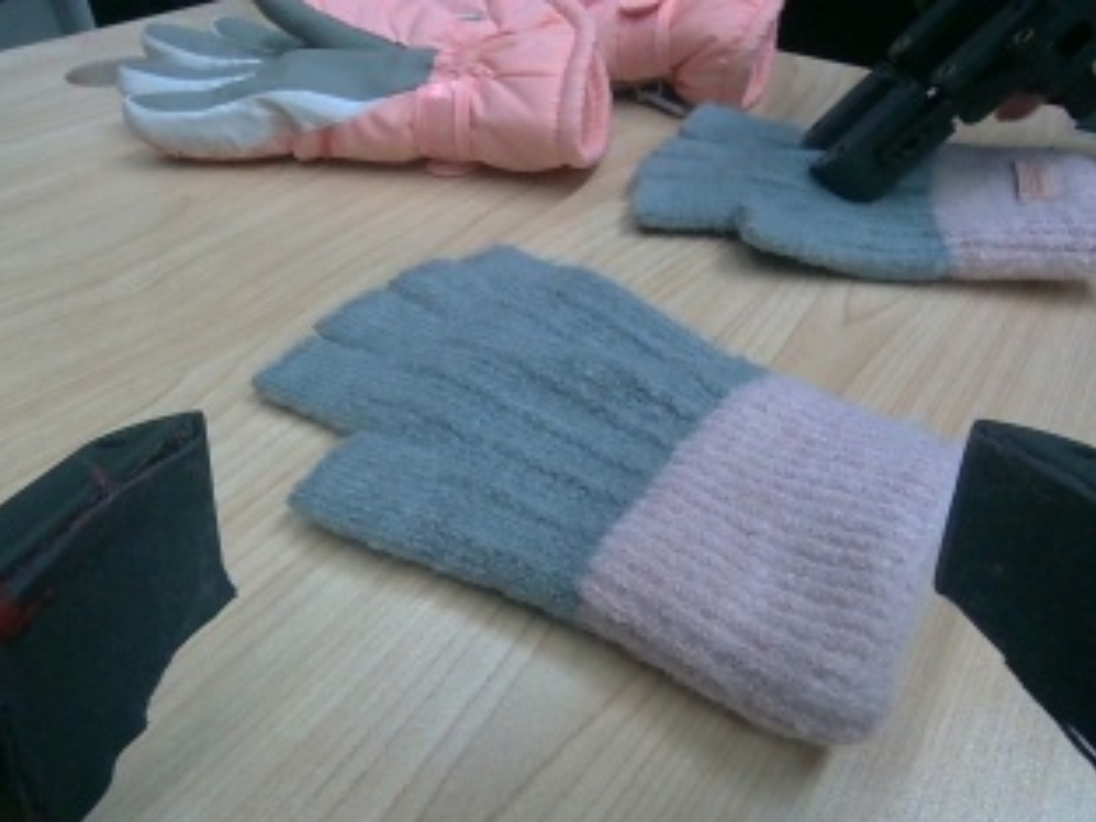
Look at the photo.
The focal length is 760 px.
If the pale pink ribbed cuff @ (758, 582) were shoved straight away from the knit glove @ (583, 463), which way would it slide in the camera's view, left or right?
Answer: Right
To switch this shot from landscape to portrait, suppose you rotate it a quarter turn to the right, clockwise. Would the pale pink ribbed cuff then sit below or above the knit glove?
Answer: Below
